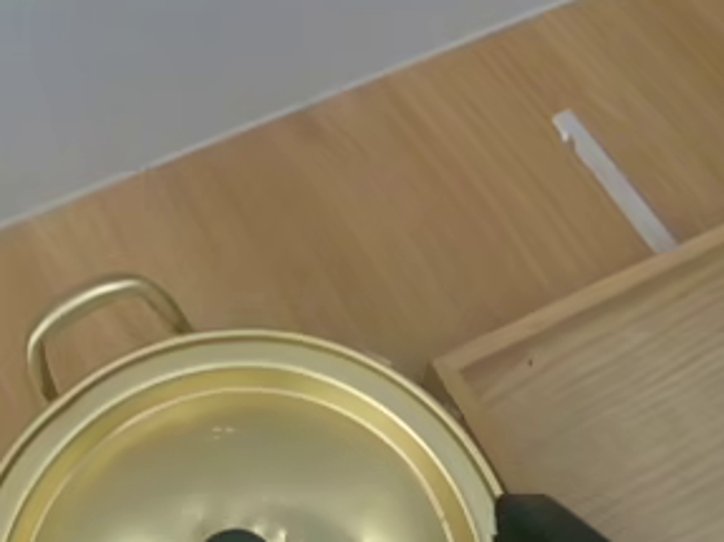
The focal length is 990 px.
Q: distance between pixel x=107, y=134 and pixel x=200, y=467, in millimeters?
168 millimeters.

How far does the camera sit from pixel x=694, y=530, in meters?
0.372 meters.

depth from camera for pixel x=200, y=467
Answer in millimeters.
310 millimeters.

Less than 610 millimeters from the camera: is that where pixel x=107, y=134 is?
Yep.

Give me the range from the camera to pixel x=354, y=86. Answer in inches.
18.8 inches.

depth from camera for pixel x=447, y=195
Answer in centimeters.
44.9 centimeters.

